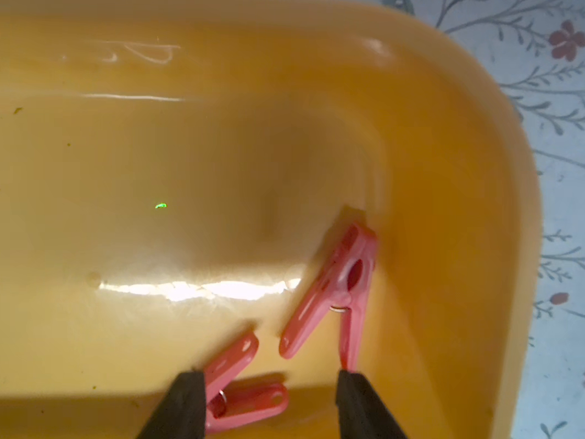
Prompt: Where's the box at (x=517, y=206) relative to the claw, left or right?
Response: right

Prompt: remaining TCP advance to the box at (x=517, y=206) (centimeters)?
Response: 0.8cm

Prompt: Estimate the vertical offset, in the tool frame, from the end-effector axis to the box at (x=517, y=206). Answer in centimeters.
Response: up: 4.8cm

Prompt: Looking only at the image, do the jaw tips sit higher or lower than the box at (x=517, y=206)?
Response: lower

